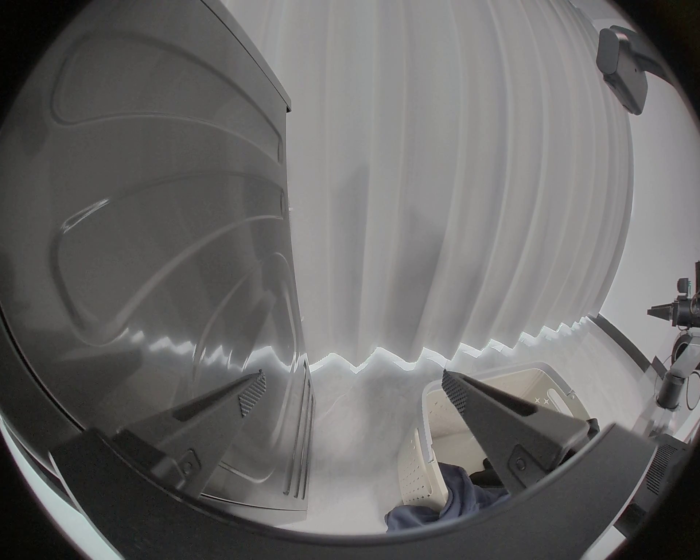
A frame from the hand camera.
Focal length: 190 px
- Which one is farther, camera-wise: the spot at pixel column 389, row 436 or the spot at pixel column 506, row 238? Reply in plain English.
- The spot at pixel column 506, row 238 sits farther back.
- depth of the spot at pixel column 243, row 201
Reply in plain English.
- Approximately 6.3 in.
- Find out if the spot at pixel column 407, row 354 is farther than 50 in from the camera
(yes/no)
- no
